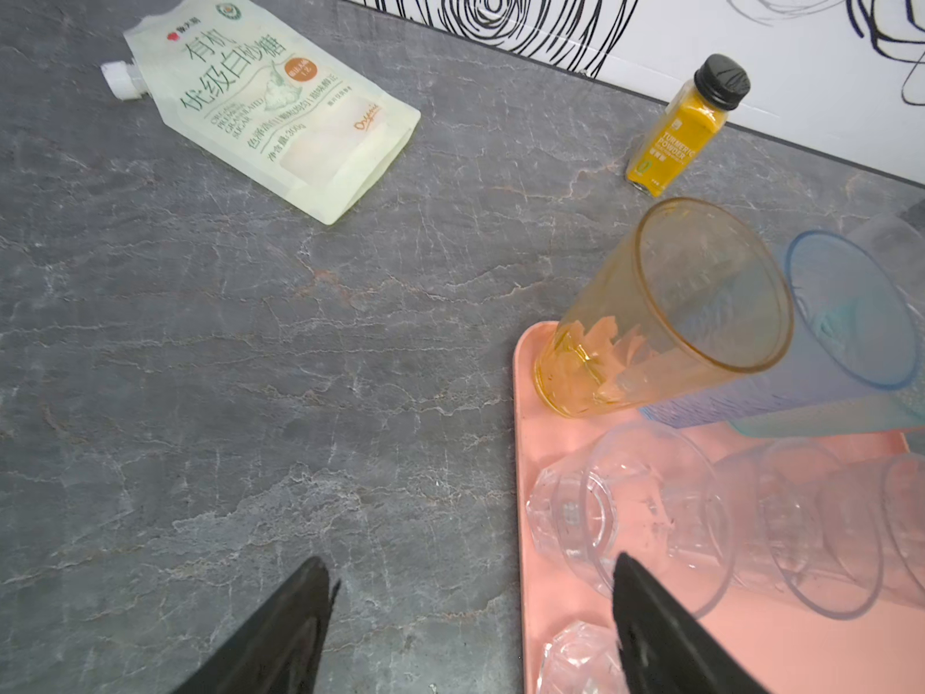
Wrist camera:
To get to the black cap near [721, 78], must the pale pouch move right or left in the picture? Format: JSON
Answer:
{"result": "right"}
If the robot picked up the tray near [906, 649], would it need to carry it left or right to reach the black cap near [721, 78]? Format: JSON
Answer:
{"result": "left"}
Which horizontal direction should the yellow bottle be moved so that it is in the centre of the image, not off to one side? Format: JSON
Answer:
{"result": "left"}
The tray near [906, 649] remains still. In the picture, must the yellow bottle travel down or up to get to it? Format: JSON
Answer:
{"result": "down"}
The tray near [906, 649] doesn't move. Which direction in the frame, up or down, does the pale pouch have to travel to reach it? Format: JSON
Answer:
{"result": "down"}
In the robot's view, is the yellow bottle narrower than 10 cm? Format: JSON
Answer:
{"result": true}
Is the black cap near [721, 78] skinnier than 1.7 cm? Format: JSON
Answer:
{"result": false}
